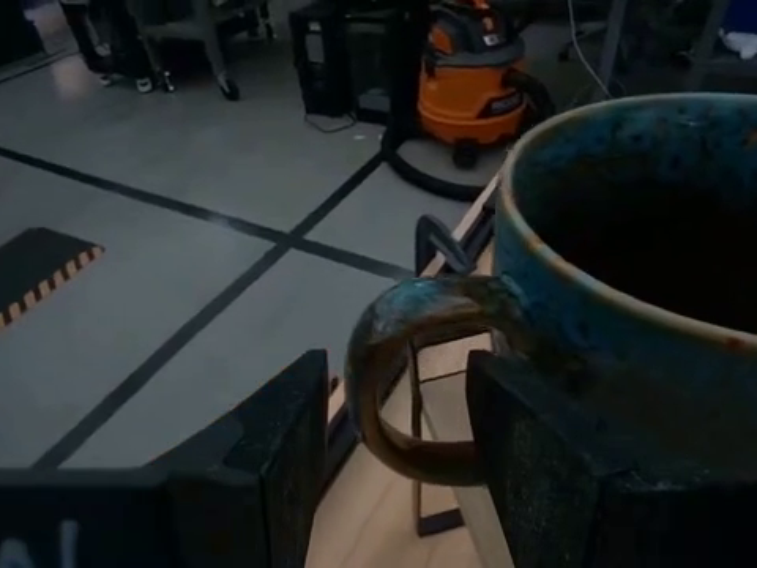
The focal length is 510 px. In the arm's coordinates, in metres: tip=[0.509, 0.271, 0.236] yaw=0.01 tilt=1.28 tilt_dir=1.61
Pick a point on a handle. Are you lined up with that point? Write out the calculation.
Handle: pixel (445, 305)
Where the gripper would land, going straight down: (406, 378)
Offset right in the picture ≈ 0.009 m
Offset up in the picture ≈ 0.004 m
Picture right, in the arm's axes = (cos(yaw), sin(yaw)) = (cos(0.01), sin(0.01)) = (1.000, 0.010)
Picture up, in the arm's axes = (-sin(yaw), cos(yaw)) = (-0.010, 1.000)
Move = offset right × picture right + offset up × picture up = 0.009 × (1.000, 0.010) + 0.004 × (-0.010, 1.000) = (0.009, 0.004) m
Goal = tip + move = (0.509, 0.271) + (0.009, 0.004) = (0.518, 0.275) m
Length of the move = √(0.009² + 0.004²) = 0.010 m
Lined up (within 0.02 m)? 0.010 < 0.02, so yes
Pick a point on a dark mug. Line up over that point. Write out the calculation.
Dark mug: pixel (674, 289)
Where the gripper would land, going straight down: (406, 378)
Offset right in the picture ≈ 0.087 m
Offset up in the picture ≈ 0.051 m
Picture right, in the arm's axes = (cos(yaw), sin(yaw)) = (cos(0.01), sin(0.01)) = (1.000, 0.010)
Picture up, in the arm's axes = (-sin(yaw), cos(yaw)) = (-0.010, 1.000)
Move = offset right × picture right + offset up × picture up = 0.087 × (1.000, 0.010) + 0.051 × (-0.010, 1.000) = (0.086, 0.052) m
Goal = tip + move = (0.509, 0.271) + (0.086, 0.052) = (0.595, 0.323) m
Length of the move = √(0.086² + 0.052²) = 0.100 m
Lined up before the move (within 0.02 m)? 0.100 ≥ 0.02, so no
